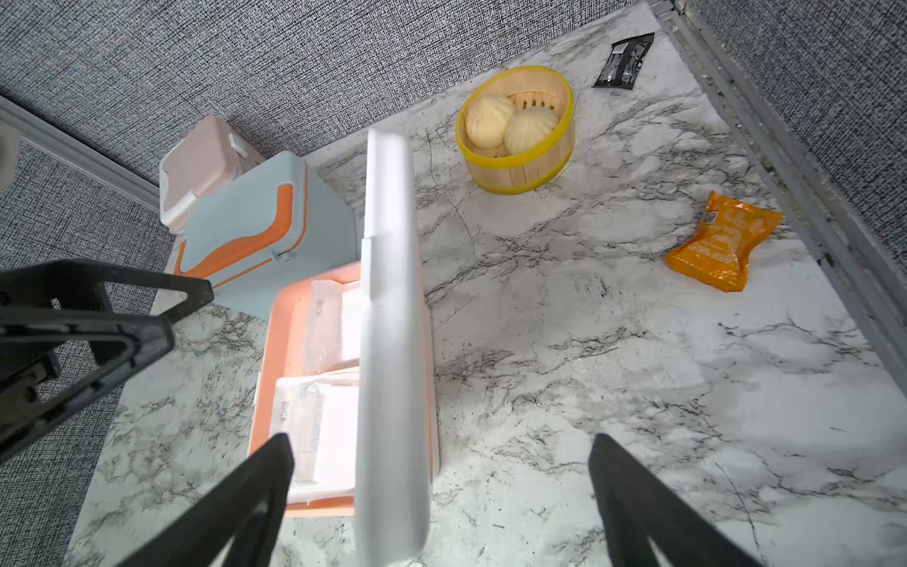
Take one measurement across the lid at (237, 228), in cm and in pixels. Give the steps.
True size ≈ 21.2 cm
Edge pixels: (177, 263), (307, 189)
Size in the image = √((307 - 177)² + (263 - 189)²) = 150 px
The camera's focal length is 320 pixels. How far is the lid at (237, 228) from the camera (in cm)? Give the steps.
Distance = focal length × true size / size in the image = 320 × 21.2 / 150 = 45.2 cm
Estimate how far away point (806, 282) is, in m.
0.300
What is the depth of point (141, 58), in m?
0.566
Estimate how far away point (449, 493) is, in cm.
34.7
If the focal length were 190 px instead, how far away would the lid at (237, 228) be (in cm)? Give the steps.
Distance = focal length × true size / size in the image = 190 × 21.2 / 150 = 26.9 cm
